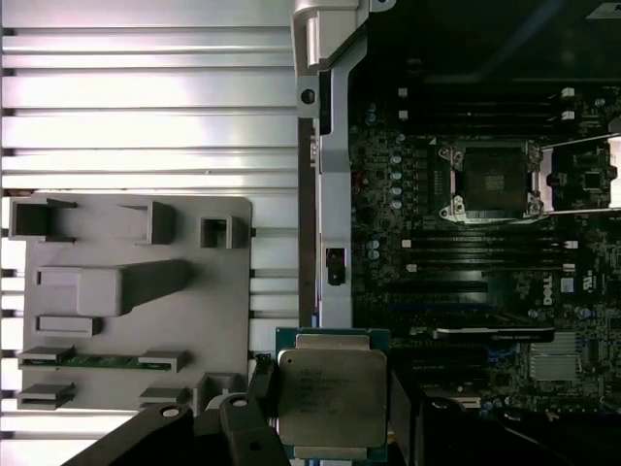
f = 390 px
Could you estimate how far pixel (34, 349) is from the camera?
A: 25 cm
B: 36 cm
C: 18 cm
B
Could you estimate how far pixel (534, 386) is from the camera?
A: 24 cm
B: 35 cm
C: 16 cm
B
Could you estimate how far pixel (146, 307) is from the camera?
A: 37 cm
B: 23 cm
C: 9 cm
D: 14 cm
A
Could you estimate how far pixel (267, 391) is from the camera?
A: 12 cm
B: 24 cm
A
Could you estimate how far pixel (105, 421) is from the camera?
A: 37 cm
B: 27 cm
A
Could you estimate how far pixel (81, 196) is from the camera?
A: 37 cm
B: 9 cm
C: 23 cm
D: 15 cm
A
